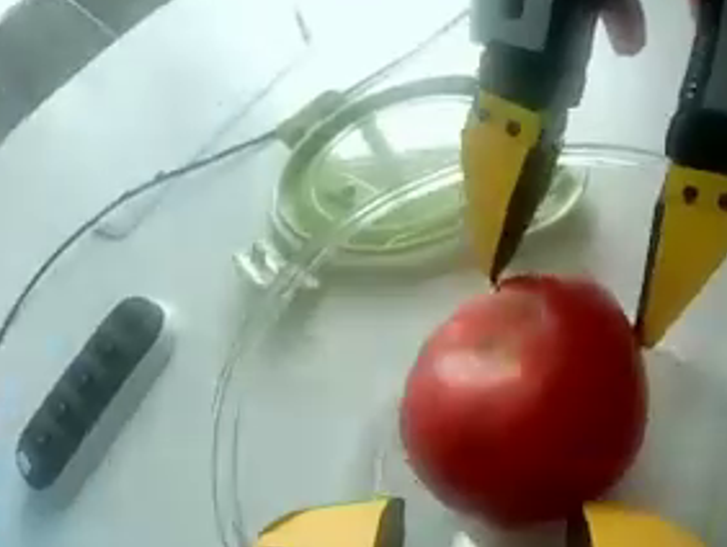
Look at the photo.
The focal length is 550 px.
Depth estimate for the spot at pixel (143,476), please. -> 0.220 m
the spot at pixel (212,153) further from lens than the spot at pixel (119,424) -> yes
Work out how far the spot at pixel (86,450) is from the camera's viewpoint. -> 0.231 m
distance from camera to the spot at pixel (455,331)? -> 0.142 m
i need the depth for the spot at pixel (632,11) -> 0.136 m
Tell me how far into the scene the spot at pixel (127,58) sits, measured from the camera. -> 0.750 m
